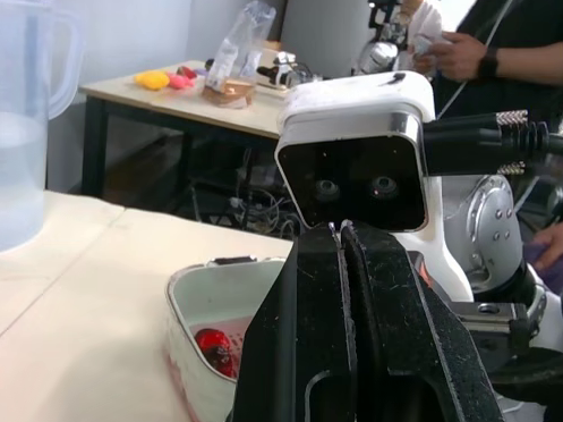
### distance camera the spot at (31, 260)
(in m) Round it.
0.50 m

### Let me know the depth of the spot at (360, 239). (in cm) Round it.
8 cm

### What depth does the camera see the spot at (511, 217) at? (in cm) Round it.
25 cm

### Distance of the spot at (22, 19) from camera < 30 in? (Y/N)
Y

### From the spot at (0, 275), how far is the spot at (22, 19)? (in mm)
256 mm

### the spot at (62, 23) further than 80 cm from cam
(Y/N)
N

